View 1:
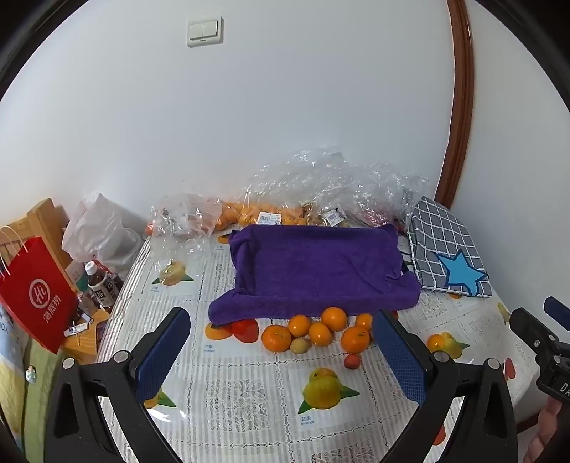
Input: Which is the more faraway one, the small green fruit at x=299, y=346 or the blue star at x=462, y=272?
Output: the blue star
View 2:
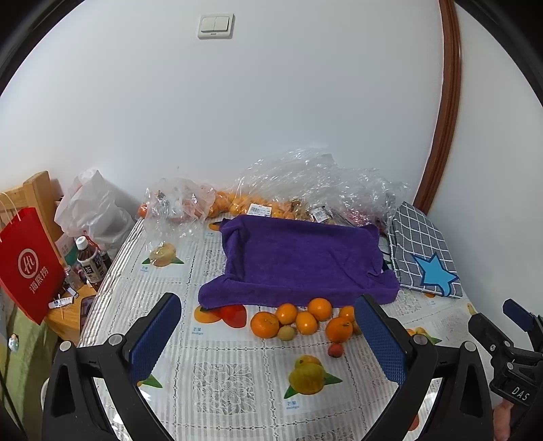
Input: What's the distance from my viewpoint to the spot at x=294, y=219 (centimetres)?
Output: 49.5 cm
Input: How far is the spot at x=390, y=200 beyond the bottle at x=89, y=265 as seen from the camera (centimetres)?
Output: 14.0 cm
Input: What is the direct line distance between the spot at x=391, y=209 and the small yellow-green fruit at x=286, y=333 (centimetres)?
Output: 42.2 cm
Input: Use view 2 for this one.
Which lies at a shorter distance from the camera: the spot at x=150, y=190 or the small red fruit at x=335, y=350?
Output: the small red fruit at x=335, y=350
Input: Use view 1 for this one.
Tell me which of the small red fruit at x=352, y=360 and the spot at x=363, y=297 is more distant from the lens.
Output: the spot at x=363, y=297
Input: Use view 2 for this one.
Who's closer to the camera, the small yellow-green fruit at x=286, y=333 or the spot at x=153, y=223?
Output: the small yellow-green fruit at x=286, y=333
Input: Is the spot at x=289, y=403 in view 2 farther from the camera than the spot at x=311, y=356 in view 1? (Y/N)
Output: N
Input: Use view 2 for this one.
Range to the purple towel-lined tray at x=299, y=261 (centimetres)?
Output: 42.7 cm
